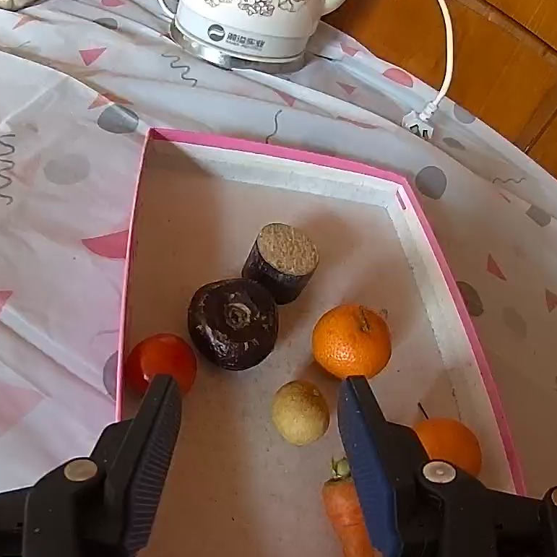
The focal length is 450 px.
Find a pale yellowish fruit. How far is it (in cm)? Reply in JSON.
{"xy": [298, 405], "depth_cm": 17.8}
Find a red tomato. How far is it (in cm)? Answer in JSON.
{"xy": [162, 353], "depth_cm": 17.1}
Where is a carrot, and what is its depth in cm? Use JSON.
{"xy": [339, 493], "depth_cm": 16.3}
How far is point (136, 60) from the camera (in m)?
0.350
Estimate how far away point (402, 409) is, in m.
0.217
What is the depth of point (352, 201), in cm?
31.3
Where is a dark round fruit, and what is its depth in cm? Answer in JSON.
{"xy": [230, 314], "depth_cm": 19.6}
